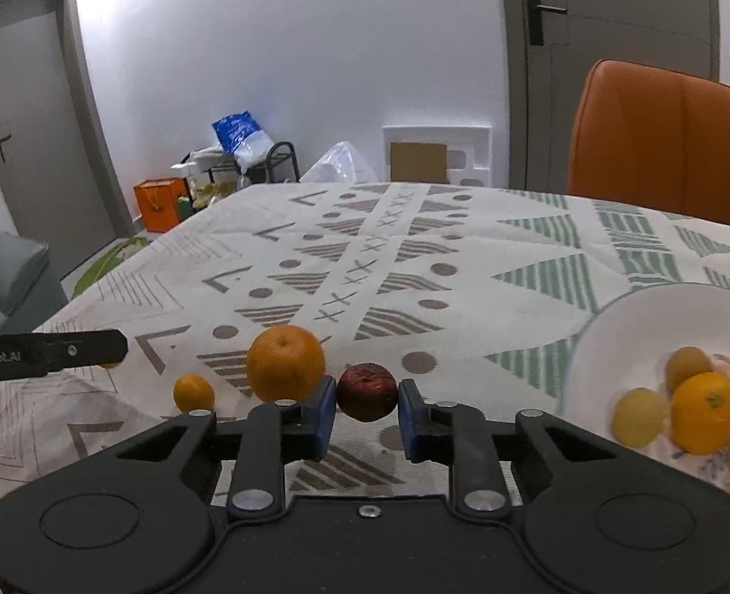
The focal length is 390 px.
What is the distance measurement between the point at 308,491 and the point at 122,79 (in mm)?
2775

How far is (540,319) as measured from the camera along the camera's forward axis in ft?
0.731

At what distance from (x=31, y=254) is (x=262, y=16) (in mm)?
1428

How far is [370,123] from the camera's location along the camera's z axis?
1.606 m

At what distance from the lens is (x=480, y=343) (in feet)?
0.705

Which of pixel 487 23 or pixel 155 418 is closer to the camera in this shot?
pixel 155 418

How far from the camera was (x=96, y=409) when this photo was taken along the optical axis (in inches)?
8.13

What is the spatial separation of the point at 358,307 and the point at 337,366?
0.052 metres

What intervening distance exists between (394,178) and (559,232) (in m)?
1.420

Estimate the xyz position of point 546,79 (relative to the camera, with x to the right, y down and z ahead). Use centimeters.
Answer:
(68.3, -81.7, 121.2)

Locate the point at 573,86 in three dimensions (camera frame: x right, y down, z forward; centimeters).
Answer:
(78.4, -78.9, 118.2)

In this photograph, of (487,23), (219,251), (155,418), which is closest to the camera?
(155,418)

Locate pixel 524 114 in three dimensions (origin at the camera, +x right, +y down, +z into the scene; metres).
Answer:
(0.617, -0.703, 1.329)

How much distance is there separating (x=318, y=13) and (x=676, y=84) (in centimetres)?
145.8

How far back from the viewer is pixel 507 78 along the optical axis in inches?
50.28

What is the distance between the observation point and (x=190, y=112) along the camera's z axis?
74.73 inches

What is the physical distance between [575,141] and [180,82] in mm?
2120

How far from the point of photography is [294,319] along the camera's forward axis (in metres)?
0.250

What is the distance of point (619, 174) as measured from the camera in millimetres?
478

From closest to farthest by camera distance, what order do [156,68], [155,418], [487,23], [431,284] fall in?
1. [155,418]
2. [431,284]
3. [487,23]
4. [156,68]

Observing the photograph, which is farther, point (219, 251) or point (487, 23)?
point (487, 23)

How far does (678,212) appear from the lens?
19.75 inches

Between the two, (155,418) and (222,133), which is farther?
(222,133)
